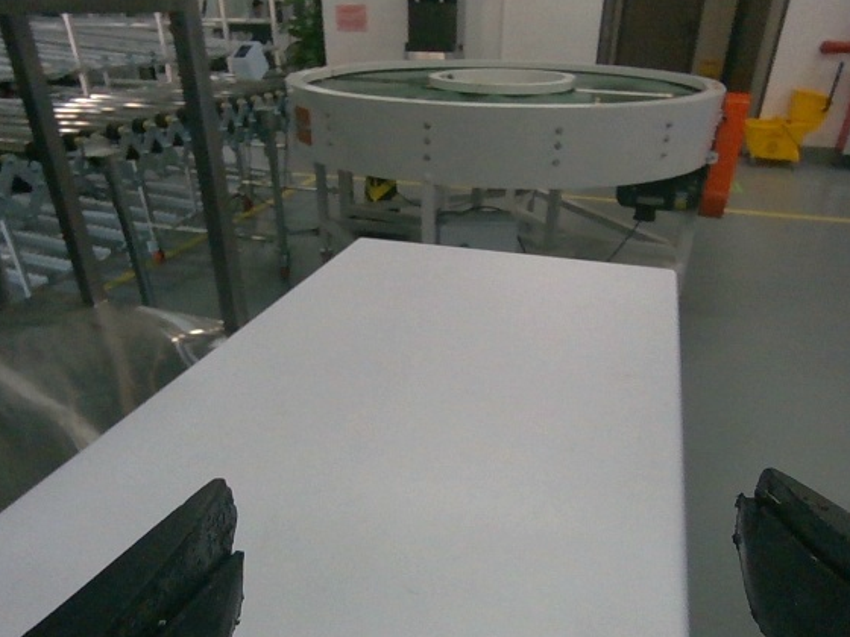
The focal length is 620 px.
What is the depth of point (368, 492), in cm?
47.6
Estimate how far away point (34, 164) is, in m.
1.476
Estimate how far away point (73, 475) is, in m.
0.487
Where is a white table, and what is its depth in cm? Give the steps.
Location: (457, 443)
Edge pixels: (49, 476), (683, 476)
Apparent size = 683 − 49 = 634 px
Real size ≈ 50.5 cm
Distance from the camera = focal length × real size ÷ apparent size = 620 × 50.5 ÷ 634 = 49.4 cm
